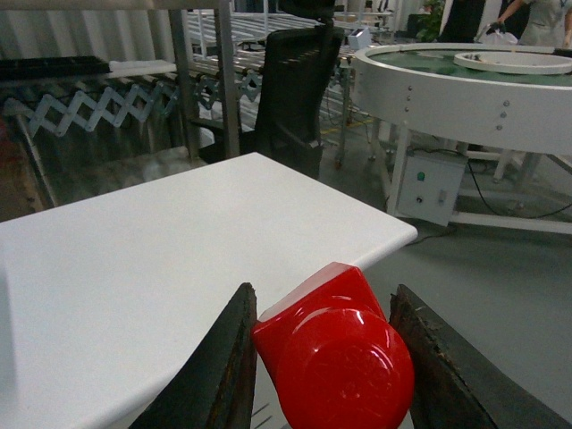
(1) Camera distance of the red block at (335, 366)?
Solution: 0.069 meters
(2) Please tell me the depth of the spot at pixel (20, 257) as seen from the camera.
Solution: 0.552 meters
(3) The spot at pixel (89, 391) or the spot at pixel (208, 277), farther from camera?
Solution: The spot at pixel (208, 277)
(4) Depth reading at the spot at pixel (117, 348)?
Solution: 0.406 meters
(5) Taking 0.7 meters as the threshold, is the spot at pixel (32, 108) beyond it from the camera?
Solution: Yes
